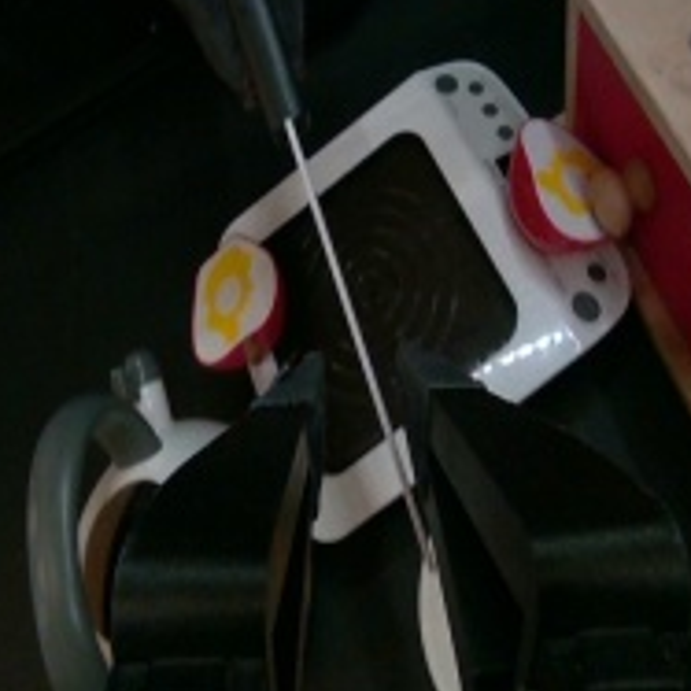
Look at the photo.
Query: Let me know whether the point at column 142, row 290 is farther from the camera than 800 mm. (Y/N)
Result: N
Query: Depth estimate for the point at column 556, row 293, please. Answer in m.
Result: 0.307
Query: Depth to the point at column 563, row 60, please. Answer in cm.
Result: 37.1
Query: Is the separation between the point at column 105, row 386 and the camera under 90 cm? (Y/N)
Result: Y
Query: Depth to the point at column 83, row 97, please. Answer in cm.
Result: 49.9
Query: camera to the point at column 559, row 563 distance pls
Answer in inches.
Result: 2.9
